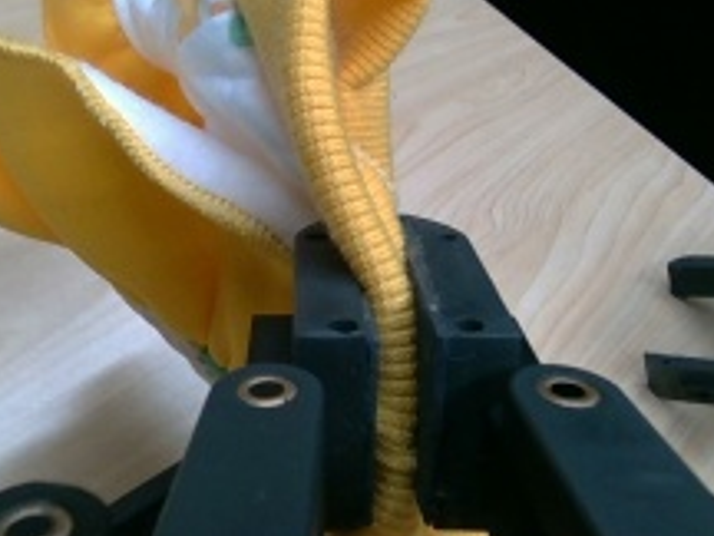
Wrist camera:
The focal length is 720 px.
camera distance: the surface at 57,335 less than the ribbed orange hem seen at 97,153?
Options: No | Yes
No
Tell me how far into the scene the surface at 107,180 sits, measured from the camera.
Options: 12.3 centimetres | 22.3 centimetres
12.3 centimetres
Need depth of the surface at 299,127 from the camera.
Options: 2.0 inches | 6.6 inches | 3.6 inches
3.6 inches
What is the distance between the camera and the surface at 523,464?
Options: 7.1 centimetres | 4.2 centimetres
7.1 centimetres
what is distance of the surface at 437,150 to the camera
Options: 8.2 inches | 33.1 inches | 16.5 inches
16.5 inches
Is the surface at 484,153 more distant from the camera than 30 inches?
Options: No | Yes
No
